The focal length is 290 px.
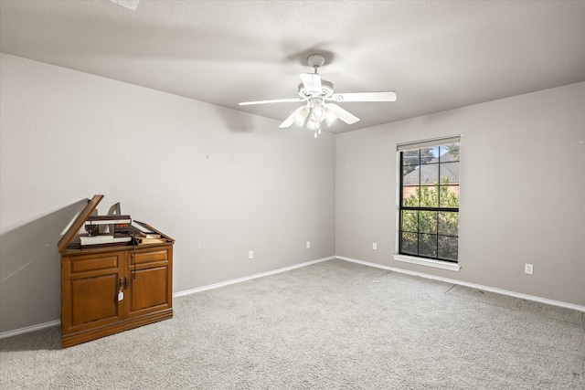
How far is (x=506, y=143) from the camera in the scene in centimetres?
354

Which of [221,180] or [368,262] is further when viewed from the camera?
[368,262]

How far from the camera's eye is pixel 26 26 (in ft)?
6.85

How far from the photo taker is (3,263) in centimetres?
247

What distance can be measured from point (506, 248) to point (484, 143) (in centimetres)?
133

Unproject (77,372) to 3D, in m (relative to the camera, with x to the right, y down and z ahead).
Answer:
(-1.47, 1.21, 1.98)

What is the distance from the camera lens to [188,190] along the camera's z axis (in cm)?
357

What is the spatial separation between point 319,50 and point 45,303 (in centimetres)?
331

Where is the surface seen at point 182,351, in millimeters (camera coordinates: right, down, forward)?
(-855, 1213, 2252)

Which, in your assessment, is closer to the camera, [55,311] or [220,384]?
[220,384]

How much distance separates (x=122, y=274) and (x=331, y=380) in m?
1.94

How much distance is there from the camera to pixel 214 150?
12.5 ft

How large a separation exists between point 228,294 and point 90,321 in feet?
4.72

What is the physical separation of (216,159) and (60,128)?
5.28 feet

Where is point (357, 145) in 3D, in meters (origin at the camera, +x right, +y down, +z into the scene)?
(1.15, -0.87, 5.12)

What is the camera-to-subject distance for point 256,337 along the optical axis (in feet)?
8.11

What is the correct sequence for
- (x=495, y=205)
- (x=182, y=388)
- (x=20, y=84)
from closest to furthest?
(x=182, y=388) → (x=20, y=84) → (x=495, y=205)

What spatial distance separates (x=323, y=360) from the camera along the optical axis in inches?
84.4

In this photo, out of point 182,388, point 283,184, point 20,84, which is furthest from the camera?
point 283,184

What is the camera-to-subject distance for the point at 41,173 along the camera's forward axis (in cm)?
264

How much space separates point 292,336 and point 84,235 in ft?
6.84

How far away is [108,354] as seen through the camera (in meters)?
2.19

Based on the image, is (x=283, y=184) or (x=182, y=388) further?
(x=283, y=184)
